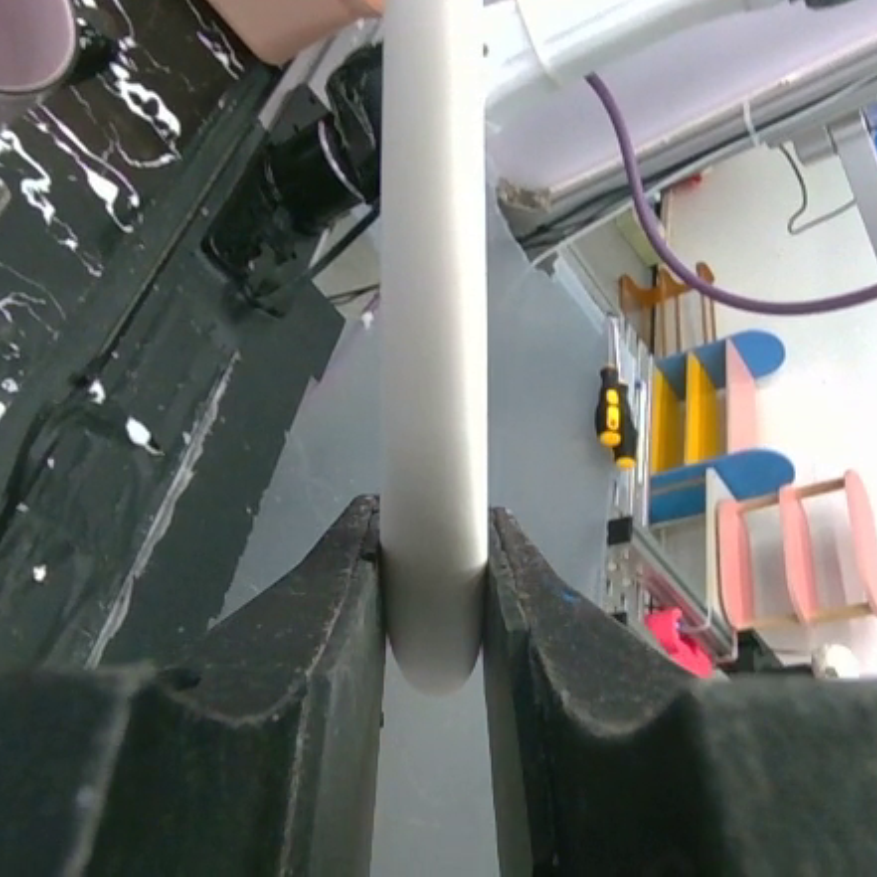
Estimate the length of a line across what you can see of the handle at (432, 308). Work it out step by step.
Actual span ≈ 1.5 cm
Endpoints: (380, 308), (488, 308)
Apparent span = 488 - 380 = 108 px
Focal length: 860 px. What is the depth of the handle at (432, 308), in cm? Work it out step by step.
Depth = focal length × actual span / apparent span = 860 × 1.5 / 108 = 11.9 cm
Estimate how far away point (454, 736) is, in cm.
57.7
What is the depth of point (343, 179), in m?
0.545
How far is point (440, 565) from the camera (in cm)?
11.8
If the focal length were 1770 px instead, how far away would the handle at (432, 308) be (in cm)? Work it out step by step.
Depth = focal length × actual span / apparent span = 1770 × 1.5 / 108 = 24.6 cm
